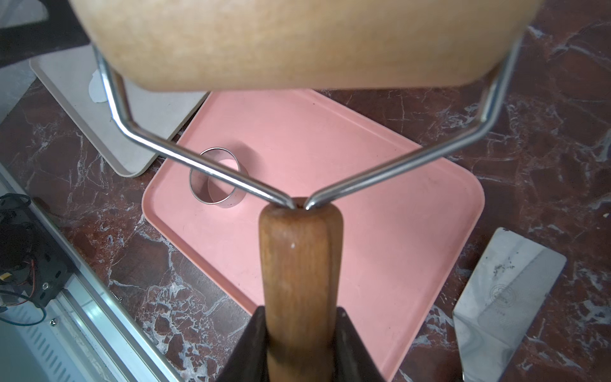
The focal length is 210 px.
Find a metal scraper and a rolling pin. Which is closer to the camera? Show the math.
Metal scraper: at (506, 290), depth ≈ 22.2 cm
Rolling pin: at (298, 43), depth ≈ 4.3 cm
Compare the depths: 4.3 < 22.2
Closer: rolling pin
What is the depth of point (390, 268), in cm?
24.9
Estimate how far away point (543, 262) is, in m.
0.215
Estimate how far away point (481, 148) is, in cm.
25.9
